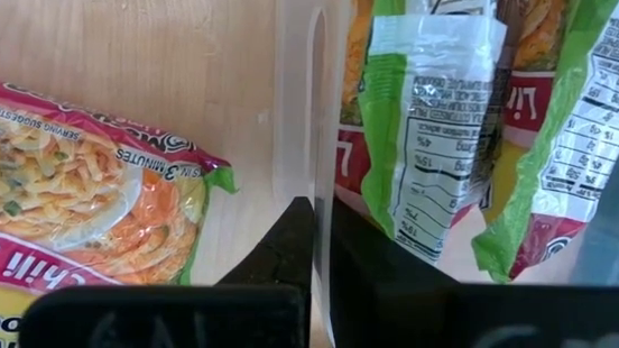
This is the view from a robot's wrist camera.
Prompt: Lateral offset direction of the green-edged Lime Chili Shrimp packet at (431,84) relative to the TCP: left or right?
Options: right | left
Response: right

